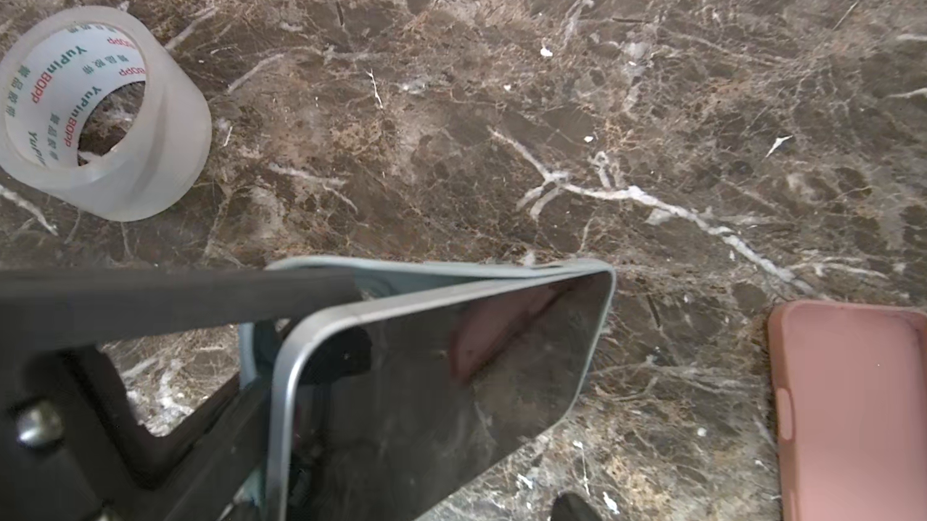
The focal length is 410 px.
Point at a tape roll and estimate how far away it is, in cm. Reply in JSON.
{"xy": [91, 48], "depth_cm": 23.4}
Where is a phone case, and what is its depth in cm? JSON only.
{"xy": [873, 472], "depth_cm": 19.5}
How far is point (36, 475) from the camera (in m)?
0.066
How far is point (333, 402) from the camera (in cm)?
8.8
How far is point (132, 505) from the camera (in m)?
0.078
